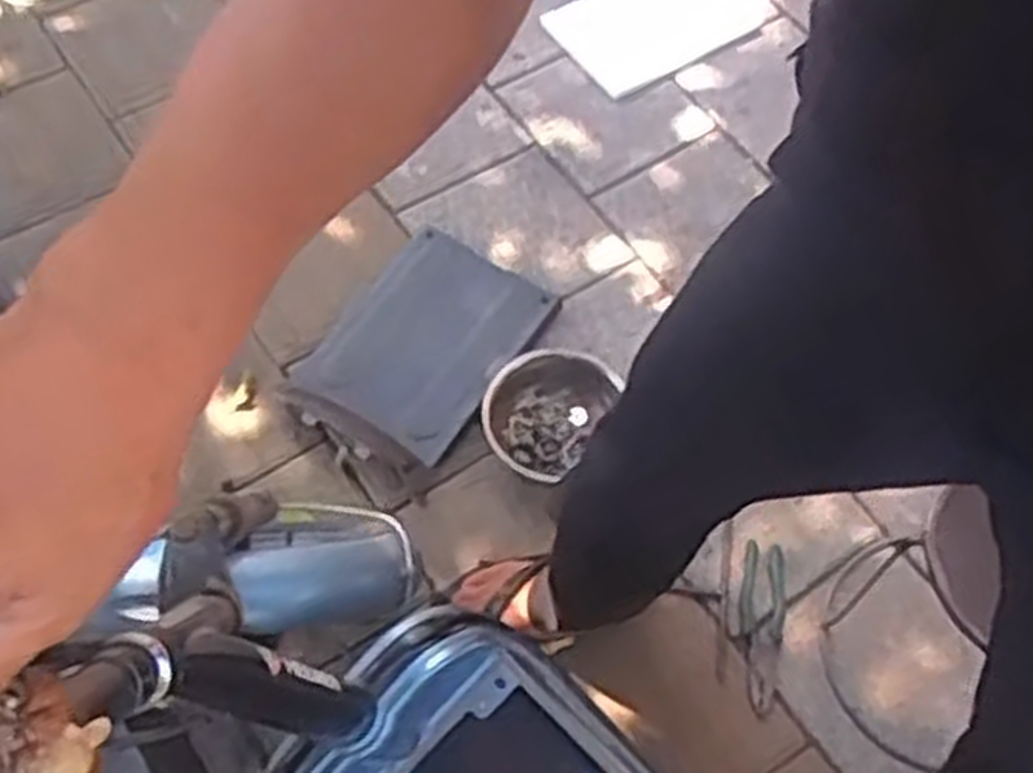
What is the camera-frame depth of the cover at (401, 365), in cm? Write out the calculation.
Edge pixels: (488, 261), (344, 458)
True span parallel to the image plane ≈ 31.4 cm
Apparent span = √((488 - 344)² + (458 - 261)²) = 244 px
Focal length ≈ 1180 px
Depth = focal length · true span / apparent span = 1180 · 31.4 / 244 = 151.9 cm
